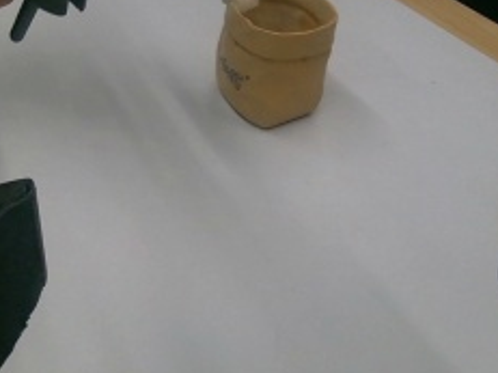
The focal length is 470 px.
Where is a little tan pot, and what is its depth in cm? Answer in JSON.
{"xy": [277, 37], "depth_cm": 28.6}
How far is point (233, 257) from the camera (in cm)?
26.2
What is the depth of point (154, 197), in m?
0.289
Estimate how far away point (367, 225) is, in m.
0.282
